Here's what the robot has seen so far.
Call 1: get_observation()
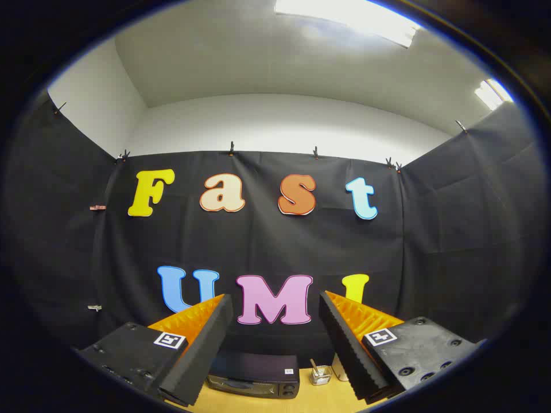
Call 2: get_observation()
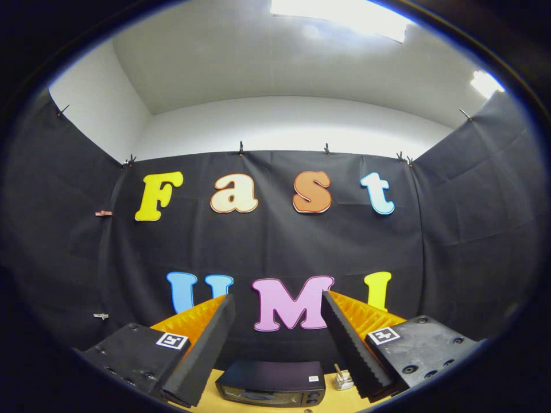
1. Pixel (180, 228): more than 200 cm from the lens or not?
No.
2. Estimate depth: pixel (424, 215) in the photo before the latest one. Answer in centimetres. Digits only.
83.6
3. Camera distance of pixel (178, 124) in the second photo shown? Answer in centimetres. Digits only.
185.0
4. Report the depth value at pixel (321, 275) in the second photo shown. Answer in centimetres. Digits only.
75.2
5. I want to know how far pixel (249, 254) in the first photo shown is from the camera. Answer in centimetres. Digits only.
84.1
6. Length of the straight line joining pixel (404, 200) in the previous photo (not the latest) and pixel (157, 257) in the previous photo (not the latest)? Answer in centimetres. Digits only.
149.8
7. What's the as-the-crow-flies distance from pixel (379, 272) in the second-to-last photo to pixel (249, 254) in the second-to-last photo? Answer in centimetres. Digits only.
69.8
